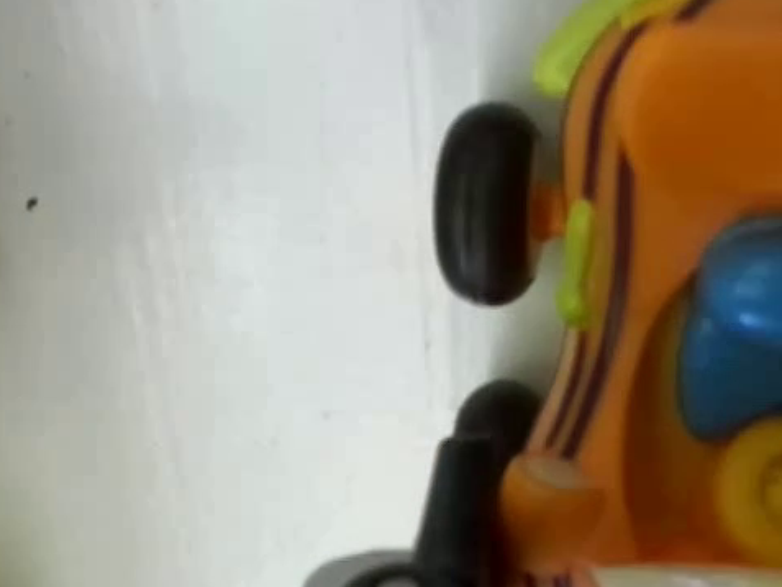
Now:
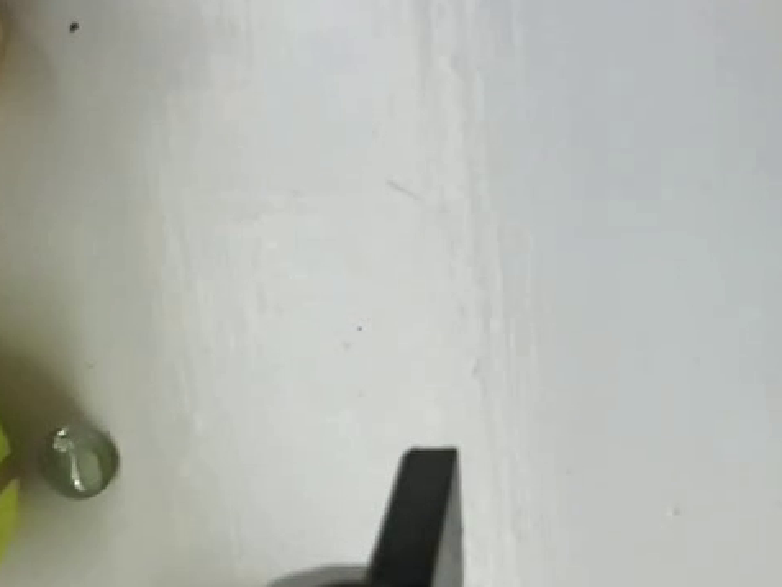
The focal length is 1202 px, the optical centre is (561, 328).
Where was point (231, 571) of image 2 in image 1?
out of view
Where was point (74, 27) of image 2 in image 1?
[32, 202]
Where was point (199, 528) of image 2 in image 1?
out of view
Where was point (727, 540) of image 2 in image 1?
out of view
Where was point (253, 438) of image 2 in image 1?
out of view
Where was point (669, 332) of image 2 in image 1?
out of view
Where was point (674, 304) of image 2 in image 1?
out of view
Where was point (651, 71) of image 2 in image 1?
out of view
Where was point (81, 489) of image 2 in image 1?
out of view
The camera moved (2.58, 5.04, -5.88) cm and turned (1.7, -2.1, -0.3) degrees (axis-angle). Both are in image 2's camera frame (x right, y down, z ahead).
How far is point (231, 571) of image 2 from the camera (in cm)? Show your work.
Match in image 1: out of view, so can't triangulate
Depth by eye ≈ 29.7 cm
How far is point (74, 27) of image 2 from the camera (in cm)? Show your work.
Match in image 1: (32, 202)
Lens distortion: small
Corrected for the turn = (32, 202) rotated by (-1.7, 2.1, 0.3) degrees = (86, 237)
Shift in y = 237 − 27 = 210 px
Pixels from centre = 237 − 328 = -91 px
Depth = (focal length × move down − pixels from centre × move ahead) ÷ shift = (1202 × 5.04 − (-91) × (-5.88)) ÷ 210 = (6058.08 − 535.08) ÷ 210 = 5523 ÷ 210 = 26.3 cm
